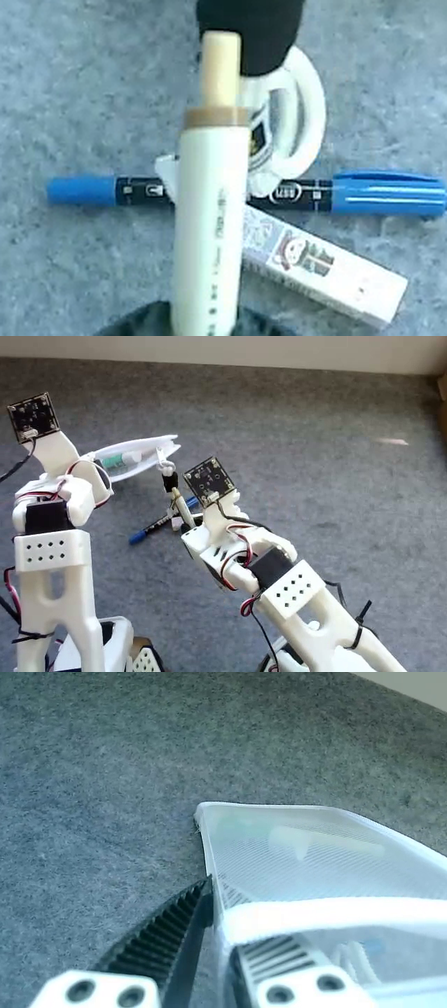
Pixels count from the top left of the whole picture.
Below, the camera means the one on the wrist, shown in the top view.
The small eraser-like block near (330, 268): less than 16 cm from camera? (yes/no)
no

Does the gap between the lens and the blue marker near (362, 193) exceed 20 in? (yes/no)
no

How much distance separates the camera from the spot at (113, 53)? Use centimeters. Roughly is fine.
28 cm

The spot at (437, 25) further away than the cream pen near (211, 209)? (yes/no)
yes

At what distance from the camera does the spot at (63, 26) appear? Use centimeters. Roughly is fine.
28 cm

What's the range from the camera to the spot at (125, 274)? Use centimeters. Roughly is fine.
24 cm

